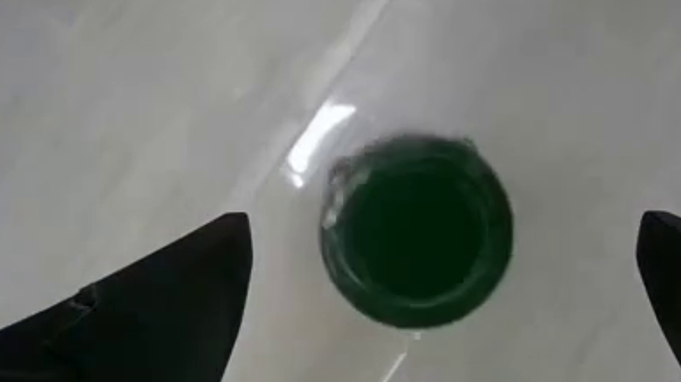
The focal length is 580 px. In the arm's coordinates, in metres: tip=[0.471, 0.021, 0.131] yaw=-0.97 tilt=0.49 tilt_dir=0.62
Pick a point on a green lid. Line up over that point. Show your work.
Green lid: pixel (416, 218)
Where the gripper would land: (453, 242)
Gap right in the picture ≈ -0.008 m
Gap up in the picture ≈ 0.006 m
Picture right, in the arm's axes = (cos(yaw), sin(yaw)) = (cos(-0.97), sin(-0.97)) = (0.565, -0.825)
Picture up, in the arm's axes = (-sin(yaw), cos(yaw)) = (0.825, 0.565)
Move = gap right × picture right + gap up × picture up = -0.008 × (0.565, -0.825) + 0.006 × (0.825, 0.565) = (0.000, 0.010) m
New position = tip + move = (0.471, 0.021) + (0.000, 0.010) = (0.471, 0.031) m
Distance to move = √(0.000² + 0.010²) = 0.010 m
Already lined up (within 0.02 m)? 0.010 < 0.02, so yes
